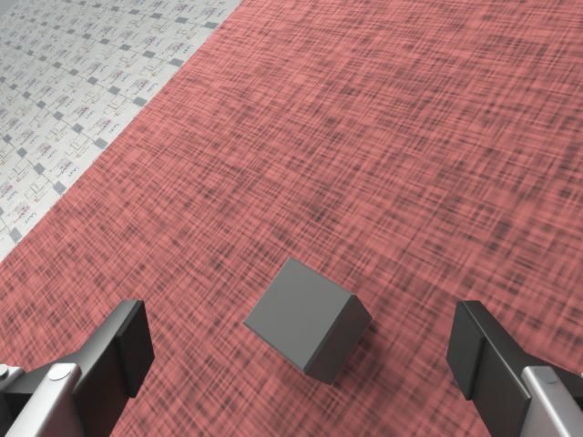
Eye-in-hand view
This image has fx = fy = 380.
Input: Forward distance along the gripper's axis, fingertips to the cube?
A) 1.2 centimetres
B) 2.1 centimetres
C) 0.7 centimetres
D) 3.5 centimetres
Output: D
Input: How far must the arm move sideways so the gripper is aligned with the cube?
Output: right by 0.5 centimetres
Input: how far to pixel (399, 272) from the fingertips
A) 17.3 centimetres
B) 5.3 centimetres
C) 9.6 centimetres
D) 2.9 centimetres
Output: C
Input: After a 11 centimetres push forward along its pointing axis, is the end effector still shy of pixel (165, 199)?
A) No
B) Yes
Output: B
